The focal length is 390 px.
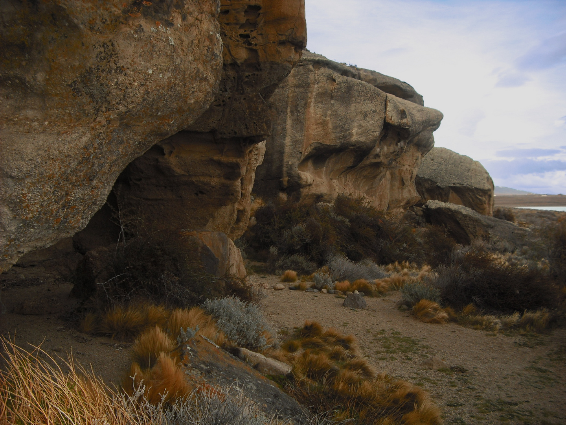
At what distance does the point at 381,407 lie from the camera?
3.07 m

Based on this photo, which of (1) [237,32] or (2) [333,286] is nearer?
(1) [237,32]

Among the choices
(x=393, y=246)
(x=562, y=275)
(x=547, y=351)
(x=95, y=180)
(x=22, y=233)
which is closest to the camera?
(x=22, y=233)

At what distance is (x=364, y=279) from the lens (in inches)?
353

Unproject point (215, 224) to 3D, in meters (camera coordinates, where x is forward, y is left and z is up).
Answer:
(6.66, 1.16, -0.21)

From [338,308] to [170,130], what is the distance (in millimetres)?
4311

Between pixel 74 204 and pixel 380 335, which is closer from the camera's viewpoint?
pixel 74 204

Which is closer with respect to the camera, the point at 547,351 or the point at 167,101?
the point at 167,101

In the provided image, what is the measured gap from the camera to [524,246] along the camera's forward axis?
536 inches

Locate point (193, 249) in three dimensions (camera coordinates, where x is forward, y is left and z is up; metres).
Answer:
(5.09, 1.17, -0.49)

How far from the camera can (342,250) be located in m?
10.8

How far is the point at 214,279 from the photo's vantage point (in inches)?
202

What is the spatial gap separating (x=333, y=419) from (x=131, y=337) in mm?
1968

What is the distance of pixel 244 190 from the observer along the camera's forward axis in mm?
7449

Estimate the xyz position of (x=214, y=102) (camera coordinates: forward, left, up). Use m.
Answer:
(5.55, 0.99, 1.58)

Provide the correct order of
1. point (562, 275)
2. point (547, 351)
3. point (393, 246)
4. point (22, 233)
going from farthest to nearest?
point (393, 246) > point (562, 275) > point (547, 351) > point (22, 233)

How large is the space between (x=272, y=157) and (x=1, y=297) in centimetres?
875

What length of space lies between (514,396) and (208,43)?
4525 mm

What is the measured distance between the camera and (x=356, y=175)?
15352mm

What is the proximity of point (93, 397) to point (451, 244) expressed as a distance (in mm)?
12796

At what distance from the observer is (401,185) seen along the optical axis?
18406mm

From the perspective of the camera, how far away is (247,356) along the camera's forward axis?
3.38 meters

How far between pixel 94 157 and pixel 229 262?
10.7 feet
